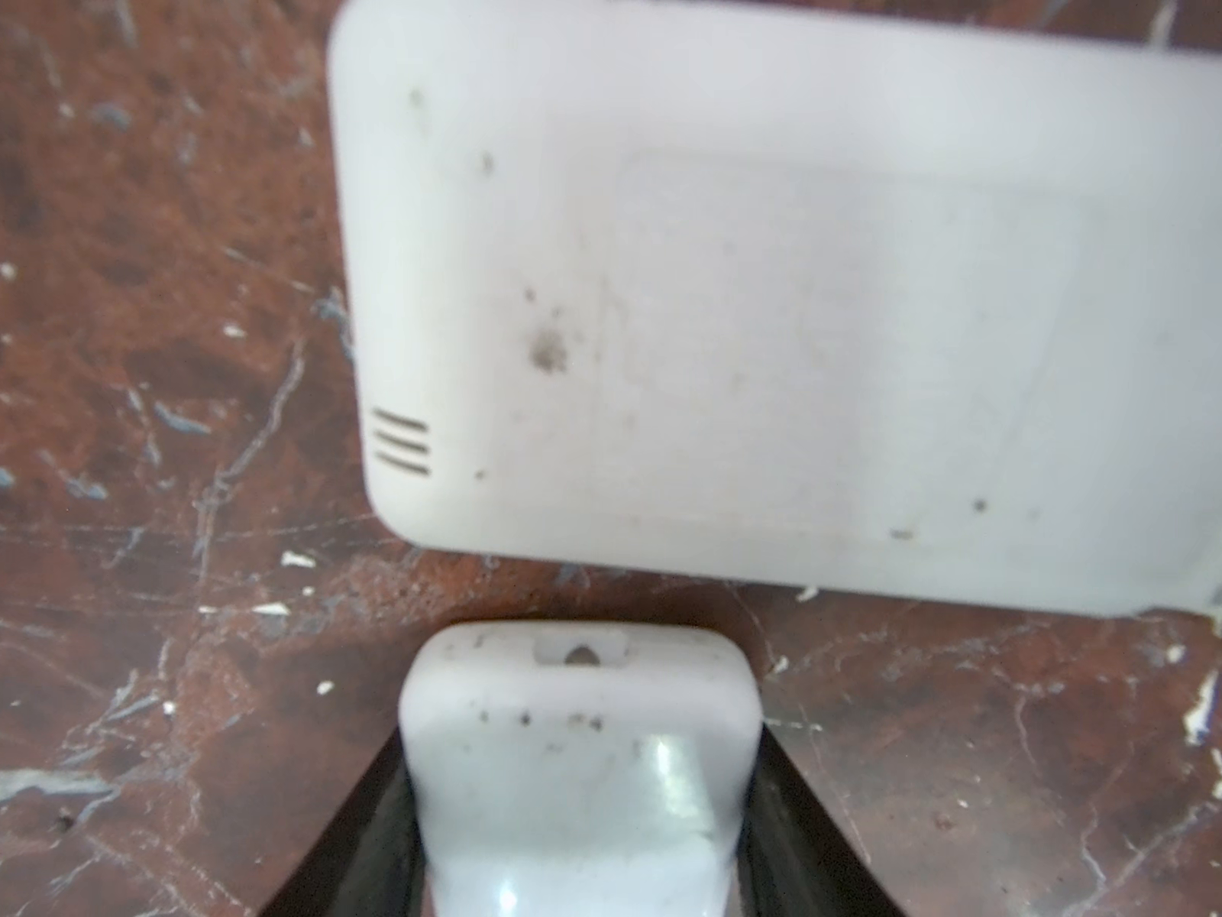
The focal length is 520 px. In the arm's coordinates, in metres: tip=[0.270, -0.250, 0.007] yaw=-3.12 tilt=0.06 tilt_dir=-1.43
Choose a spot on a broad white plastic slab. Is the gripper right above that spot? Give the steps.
Broad white plastic slab: pixel (578, 772)
Where the gripper would land: (585, 754)
Error right in the picture ≈ -0.001 m
Error up in the picture ≈ 0.015 m, after correcting for the viewing angle (in raw pixels, the point is below the landing spot)
Picture right, in the arm's axes = (cos(yaw), sin(yaw)) = (cos(-3.12), sin(-3.12)) = (-1.000, -0.022)
Picture up, in the arm's axes = (-sin(yaw), cos(yaw)) = (0.022, -1.000)
Move = error right · picture right + error up · picture up = -0.001 · (-1.000, -0.022) + 0.015 · (0.022, -1.000) = (0.001, -0.015) m
New position = tip + move = (0.270, -0.250) + (0.001, -0.015) = (0.271, -0.265) m
Length of the move = √(0.001² + (-0.015)²) = 0.015 m
Lined up (within 0.02 m)? 0.015 < 0.02, so yes
